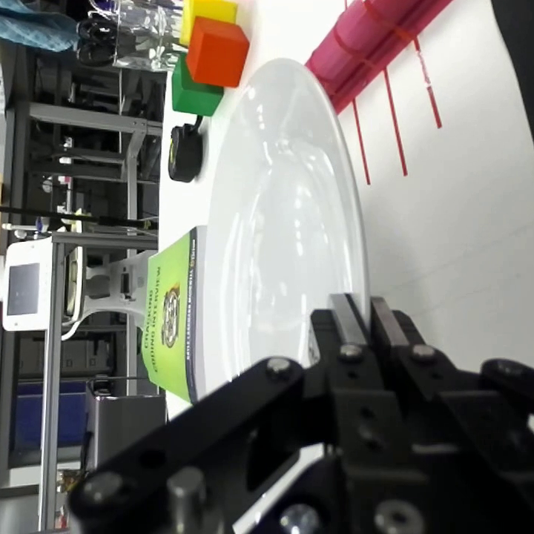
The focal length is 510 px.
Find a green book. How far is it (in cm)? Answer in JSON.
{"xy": [171, 343], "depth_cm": 57.4}
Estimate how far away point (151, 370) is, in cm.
67.8
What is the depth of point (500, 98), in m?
0.221
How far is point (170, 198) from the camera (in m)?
0.828
